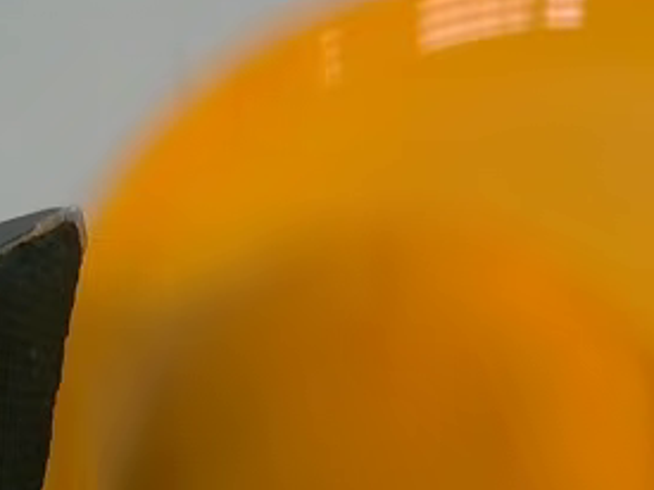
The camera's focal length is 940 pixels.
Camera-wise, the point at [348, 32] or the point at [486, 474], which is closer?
The point at [486, 474]
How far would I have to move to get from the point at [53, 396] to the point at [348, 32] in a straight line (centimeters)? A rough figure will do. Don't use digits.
Fourteen centimetres
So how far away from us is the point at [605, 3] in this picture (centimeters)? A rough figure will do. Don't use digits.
Twenty-three centimetres
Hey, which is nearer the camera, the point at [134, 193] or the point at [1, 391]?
The point at [1, 391]
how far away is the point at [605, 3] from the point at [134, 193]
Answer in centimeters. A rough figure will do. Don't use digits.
Thirteen centimetres
